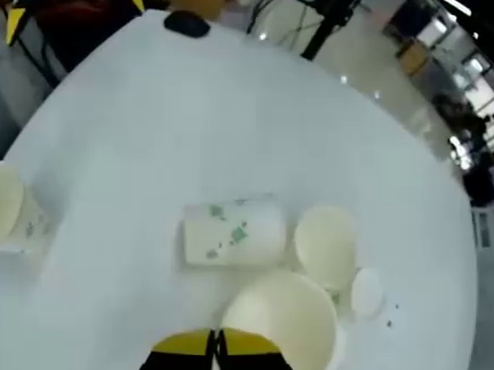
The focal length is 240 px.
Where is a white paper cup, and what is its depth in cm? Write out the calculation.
Location: (240, 232)
Endpoints: (183, 236), (284, 228)
Size in the image = sqrt((284 - 183)^2 + (236 - 228)^2) = 101 px
True size: about 8.5 cm
Distance = focal length * true size / size in the image = 240 * 8.5 / 101 = 20.2 cm
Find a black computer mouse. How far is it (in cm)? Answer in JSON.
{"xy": [186, 23], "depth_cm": 35.3}
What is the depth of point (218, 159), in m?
0.289
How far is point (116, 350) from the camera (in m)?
0.199
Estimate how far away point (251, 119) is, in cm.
32.3
